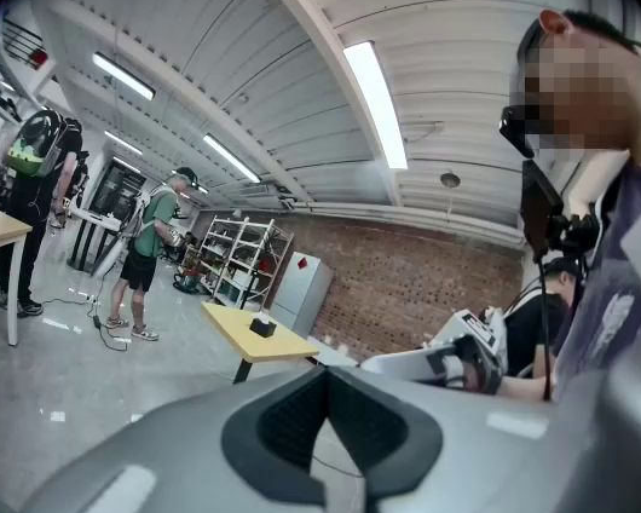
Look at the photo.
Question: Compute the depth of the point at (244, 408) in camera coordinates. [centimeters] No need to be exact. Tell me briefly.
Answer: The distance from the camera to the point at (244, 408) is 6 centimeters.

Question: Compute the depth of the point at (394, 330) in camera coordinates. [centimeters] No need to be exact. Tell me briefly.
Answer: The distance from the camera to the point at (394, 330) is 219 centimeters.

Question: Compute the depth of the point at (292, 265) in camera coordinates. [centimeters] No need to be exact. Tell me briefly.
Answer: The distance from the camera to the point at (292, 265) is 273 centimeters.

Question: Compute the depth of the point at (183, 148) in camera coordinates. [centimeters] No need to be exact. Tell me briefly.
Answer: The distance from the camera to the point at (183, 148) is 333 centimeters.

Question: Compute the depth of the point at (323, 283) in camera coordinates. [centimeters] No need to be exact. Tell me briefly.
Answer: The distance from the camera to the point at (323, 283) is 274 centimeters.

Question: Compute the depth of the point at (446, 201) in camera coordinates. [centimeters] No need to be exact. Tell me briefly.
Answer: The distance from the camera to the point at (446, 201) is 225 centimeters.

